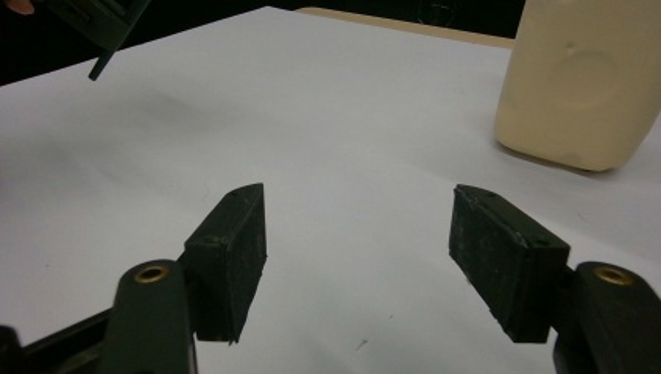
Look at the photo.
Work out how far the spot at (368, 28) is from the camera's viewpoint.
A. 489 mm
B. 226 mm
A.
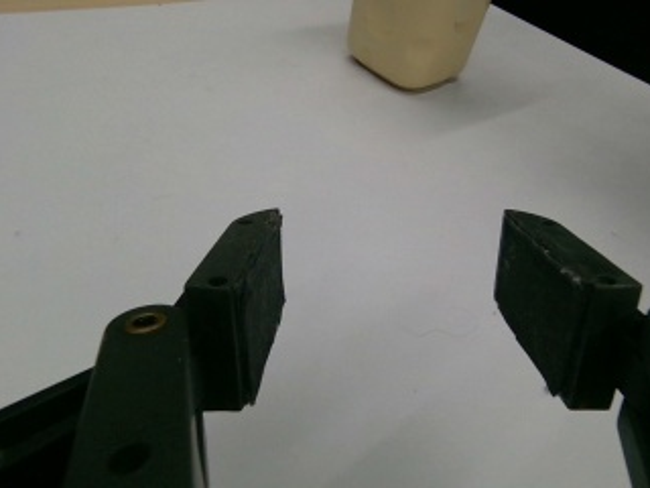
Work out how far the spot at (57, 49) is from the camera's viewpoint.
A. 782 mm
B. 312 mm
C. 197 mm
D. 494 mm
B.
